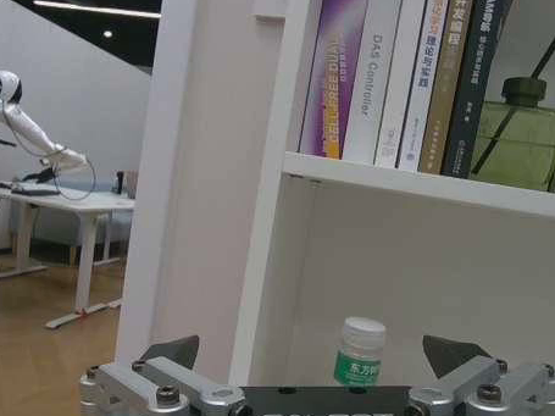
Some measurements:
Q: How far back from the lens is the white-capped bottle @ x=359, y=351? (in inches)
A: 16.6in
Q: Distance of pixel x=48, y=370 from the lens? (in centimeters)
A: 222.3cm
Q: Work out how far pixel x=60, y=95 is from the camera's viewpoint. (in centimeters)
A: 445.5cm
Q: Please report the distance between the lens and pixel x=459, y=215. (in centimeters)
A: 60.9cm
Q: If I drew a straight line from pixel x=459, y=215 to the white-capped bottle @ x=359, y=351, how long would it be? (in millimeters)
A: 273mm
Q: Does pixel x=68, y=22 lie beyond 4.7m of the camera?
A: yep
